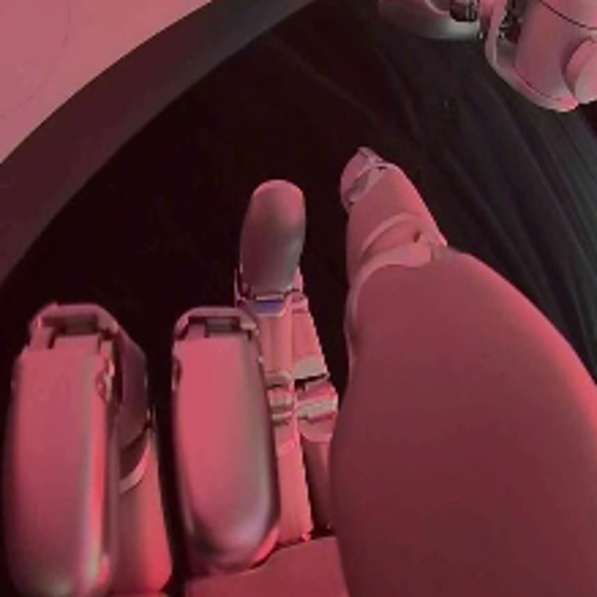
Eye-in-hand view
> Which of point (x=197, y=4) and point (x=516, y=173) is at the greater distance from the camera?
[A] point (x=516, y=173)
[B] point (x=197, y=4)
A
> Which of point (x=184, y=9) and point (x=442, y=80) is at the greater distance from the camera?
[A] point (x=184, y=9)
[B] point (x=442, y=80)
B
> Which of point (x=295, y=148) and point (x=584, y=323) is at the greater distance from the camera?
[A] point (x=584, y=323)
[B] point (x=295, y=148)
A
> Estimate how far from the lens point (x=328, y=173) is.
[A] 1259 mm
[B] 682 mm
B
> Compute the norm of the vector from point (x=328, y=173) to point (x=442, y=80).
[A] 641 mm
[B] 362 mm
A
